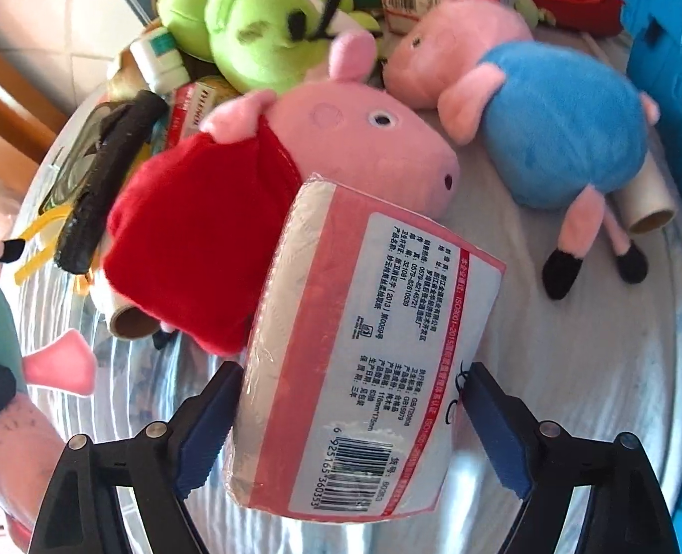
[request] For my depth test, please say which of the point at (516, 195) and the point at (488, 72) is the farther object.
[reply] point at (516, 195)
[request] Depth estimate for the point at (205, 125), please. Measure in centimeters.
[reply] 11.8
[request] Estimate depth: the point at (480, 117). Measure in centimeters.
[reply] 13.7
